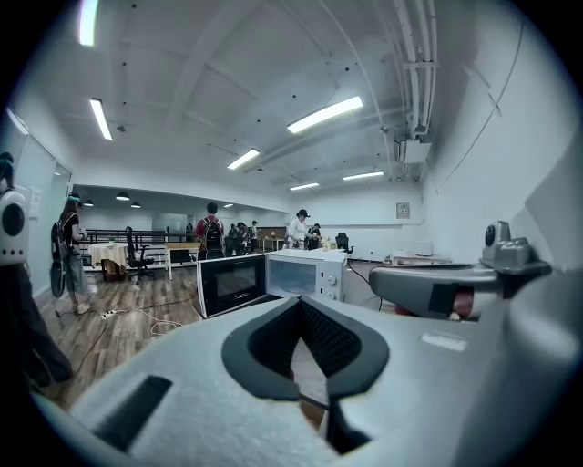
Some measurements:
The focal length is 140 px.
Input: Which one is more in the foreground, pixel (181, 302) or pixel (419, 202)?
Output: pixel (181, 302)
Input: Tell me the distance from the camera to pixel (367, 198). [m]
Output: 5.1 m
Input: Need depth of pixel (406, 215) from the camera. [m]
Output: 4.3 m
Input: What's the spatial distance between pixel (419, 202) and pixel (373, 151)? [m]
Output: 2.7 m
Input: What's the distance from my viewpoint to pixel (313, 149)? [m]
Output: 3.7 m
Input: Is it the case that pixel (221, 193) lies farther from the camera than pixel (373, 151)?
Output: yep
Input: Pixel (221, 193) from pixel (313, 149), distance? [m]
Output: 3.4 m
